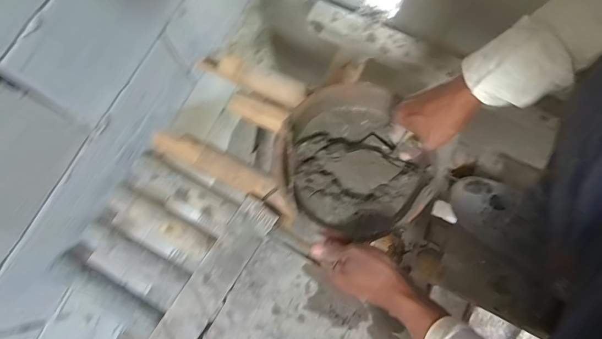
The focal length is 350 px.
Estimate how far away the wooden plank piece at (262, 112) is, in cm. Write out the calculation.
Edge pixels: (231, 99), (283, 121)
Actual size: about 11.6 cm
Size in the image = sqrt((283 - 231)^2 + (121 - 99)^2) = 56 px
Distance from the camera = focal length * actual size / size in the image = 350 * 11.6 / 56 = 72.5 cm
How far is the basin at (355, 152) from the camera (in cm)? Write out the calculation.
Edge pixels: (308, 96), (400, 226)
Actual size: about 25.1 cm
Size in the image = sqrt((400 - 308)^2 + (226 - 96)^2) = 159 px
Distance from the camera = focal length * actual size / size in the image = 350 * 25.1 / 159 = 55.3 cm
